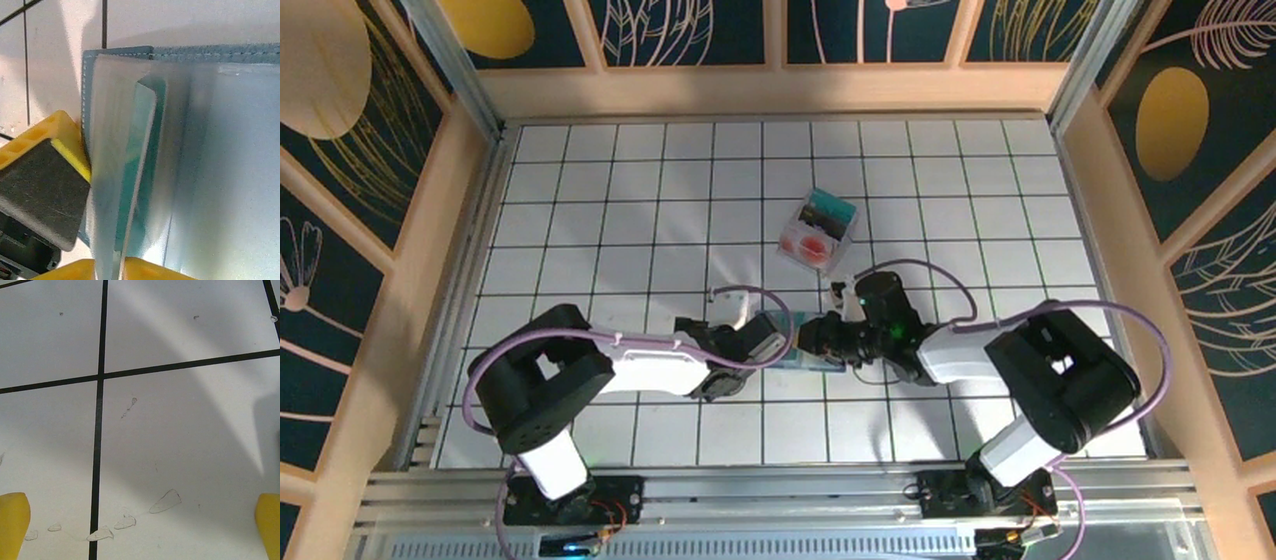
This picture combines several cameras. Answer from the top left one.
- wrist-cam TCP alignment to the thin teal credit card at 127,185: 0.6 cm right and 2.5 cm up
- end effector to the thin teal credit card at 127,185 axial: 1.3 cm
